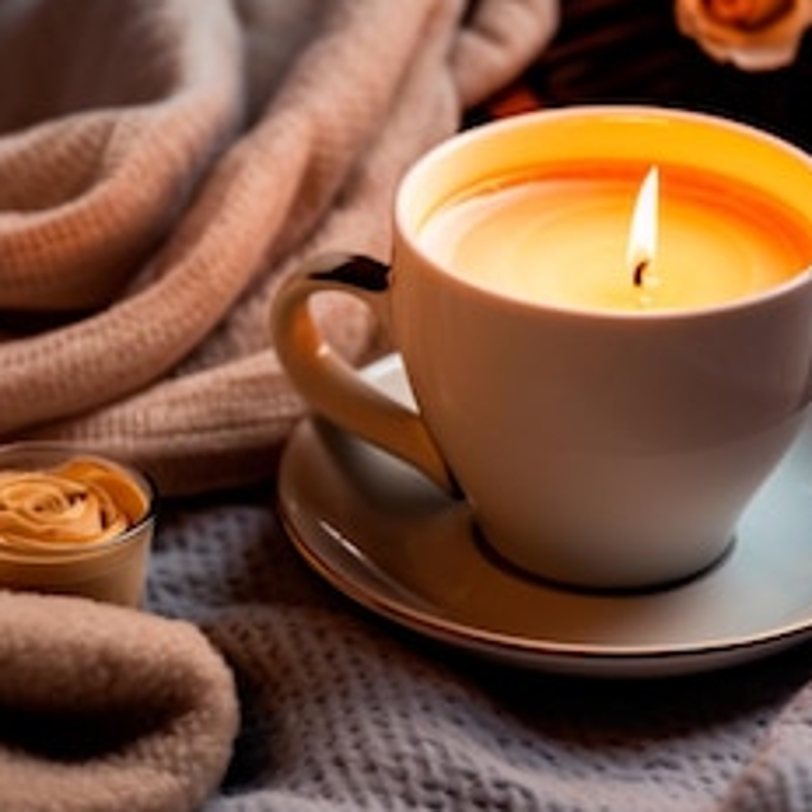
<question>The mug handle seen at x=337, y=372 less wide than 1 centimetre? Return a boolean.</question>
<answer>False</answer>
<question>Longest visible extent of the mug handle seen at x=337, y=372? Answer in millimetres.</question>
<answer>Around 62 millimetres.</answer>
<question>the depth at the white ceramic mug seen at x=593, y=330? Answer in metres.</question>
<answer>Around 0.881 metres.</answer>
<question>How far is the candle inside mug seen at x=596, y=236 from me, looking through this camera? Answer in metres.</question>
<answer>Around 0.949 metres.</answer>
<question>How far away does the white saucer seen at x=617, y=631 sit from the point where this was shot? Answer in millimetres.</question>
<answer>Around 923 millimetres.</answer>
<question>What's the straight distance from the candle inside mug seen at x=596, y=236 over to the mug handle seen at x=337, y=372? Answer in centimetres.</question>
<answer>Around 6.8 centimetres.</answer>
